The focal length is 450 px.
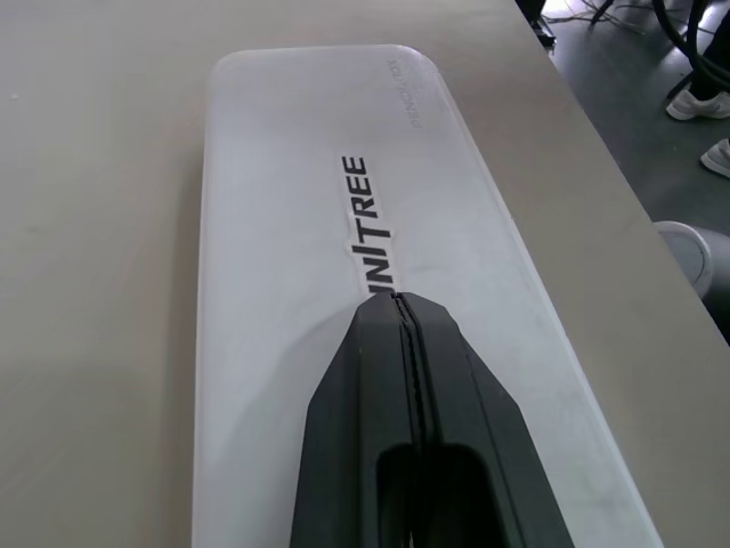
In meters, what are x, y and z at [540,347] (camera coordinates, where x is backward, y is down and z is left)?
(-0.103, 0.017, -0.040)

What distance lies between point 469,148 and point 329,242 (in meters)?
0.06

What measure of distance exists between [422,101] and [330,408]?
0.12m

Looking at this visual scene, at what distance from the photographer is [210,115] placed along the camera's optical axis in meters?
0.15

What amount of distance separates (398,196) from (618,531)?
0.299 feet

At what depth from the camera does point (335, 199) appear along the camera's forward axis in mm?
125

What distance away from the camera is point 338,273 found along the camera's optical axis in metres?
0.11

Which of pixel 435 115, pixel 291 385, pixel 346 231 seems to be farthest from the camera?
pixel 435 115

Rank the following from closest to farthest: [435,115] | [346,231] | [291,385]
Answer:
[291,385] < [346,231] < [435,115]

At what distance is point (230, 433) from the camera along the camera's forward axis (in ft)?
0.29

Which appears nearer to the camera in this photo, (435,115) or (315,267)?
(315,267)

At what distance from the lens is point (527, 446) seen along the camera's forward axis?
0.203 ft

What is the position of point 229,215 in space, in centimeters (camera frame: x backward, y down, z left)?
(-12.2, -1.6, 3.6)

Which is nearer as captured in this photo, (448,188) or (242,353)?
(242,353)

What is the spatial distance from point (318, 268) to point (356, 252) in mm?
11

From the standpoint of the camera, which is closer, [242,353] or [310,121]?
[242,353]

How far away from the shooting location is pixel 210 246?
0.12m

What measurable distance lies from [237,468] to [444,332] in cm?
4.7

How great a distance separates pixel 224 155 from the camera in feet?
0.44

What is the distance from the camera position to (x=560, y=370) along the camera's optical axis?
0.328 ft

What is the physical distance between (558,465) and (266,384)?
0.197ft

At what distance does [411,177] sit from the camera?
0.13 metres

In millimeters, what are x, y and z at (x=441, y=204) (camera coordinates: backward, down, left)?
(-127, -20, -22)
